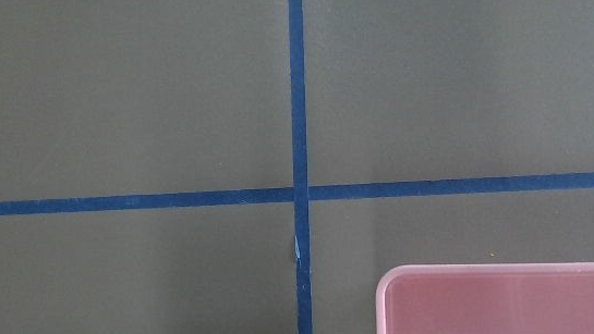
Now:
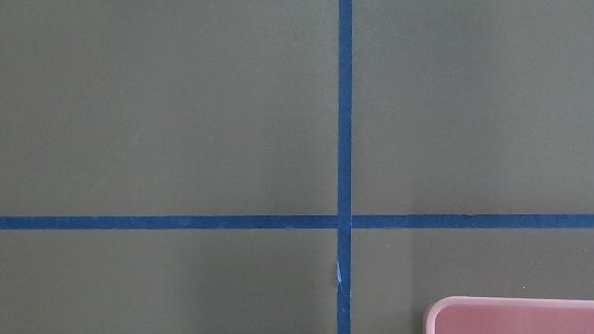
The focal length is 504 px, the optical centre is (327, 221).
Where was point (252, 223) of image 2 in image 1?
[204, 199]
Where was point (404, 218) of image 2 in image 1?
[364, 187]
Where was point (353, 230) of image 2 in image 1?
[311, 202]
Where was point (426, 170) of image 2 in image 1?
[385, 135]
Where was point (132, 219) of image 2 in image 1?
[77, 200]
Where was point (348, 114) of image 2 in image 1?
[300, 79]
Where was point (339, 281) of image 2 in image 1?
[298, 256]
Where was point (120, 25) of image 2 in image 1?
out of view
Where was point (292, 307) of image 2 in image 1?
[250, 286]
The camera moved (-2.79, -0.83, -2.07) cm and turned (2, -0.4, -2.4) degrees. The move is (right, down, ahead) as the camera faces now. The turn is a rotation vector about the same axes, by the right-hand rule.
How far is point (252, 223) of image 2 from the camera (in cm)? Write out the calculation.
Match in image 1: (204, 199)
Lens distortion: small
Without the rotation = (204, 199) rotated by (-2, 0.4, 2.4) degrees = (209, 212)
Shift in x = 209 - 252 = -43 px
Pixels from centre = 209 - 327 = -118 px
Depth = (focal length × move right - pixels from centre × move ahead) / shift = (504 × (-2.79) - (-118) × (-2.07)) / (-43) = (-1406.16 - 244.26) / (-43) = -1650.42 / (-43) = 38.4 cm
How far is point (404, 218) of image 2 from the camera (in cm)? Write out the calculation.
Match in image 1: (364, 187)
Lens distortion: small
Without the rotation = (364, 187) rotated by (-2, 0.4, 2.4) degrees = (368, 206)
Shift in x = 368 - 404 = -36 px
Pixels from centre = 368 - 327 = 41 px
Depth = (focal length × move right - pixels from centre × move ahead) / shift = (504 × (-2.79) - 41 × (-2.07)) / (-36) = (-1406.16 - (-84.87)) / (-36) = -1321.29 / (-36) = 36.7 cm
